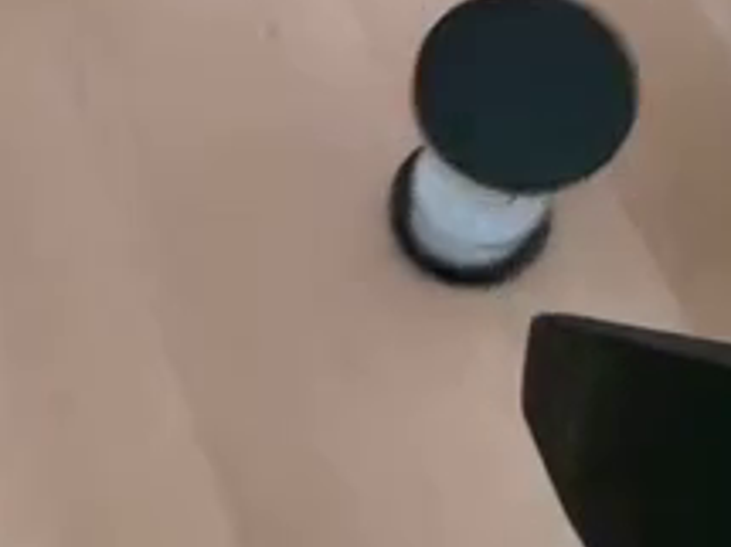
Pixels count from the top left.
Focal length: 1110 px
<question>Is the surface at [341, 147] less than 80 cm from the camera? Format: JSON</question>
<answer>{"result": true}</answer>
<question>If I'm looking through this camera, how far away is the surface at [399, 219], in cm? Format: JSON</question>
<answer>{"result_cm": 33.5}</answer>
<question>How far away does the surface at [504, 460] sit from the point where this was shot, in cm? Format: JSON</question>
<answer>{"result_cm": 32.2}</answer>
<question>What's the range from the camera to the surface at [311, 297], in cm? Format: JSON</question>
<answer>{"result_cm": 33.0}</answer>
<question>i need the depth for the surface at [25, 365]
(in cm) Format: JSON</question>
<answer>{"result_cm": 32.1}</answer>
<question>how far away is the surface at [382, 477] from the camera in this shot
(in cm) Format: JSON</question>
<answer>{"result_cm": 31.9}</answer>
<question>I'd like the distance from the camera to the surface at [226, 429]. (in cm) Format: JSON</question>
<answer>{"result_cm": 32.0}</answer>
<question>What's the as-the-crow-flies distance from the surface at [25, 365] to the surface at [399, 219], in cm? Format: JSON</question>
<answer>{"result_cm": 12.0}</answer>
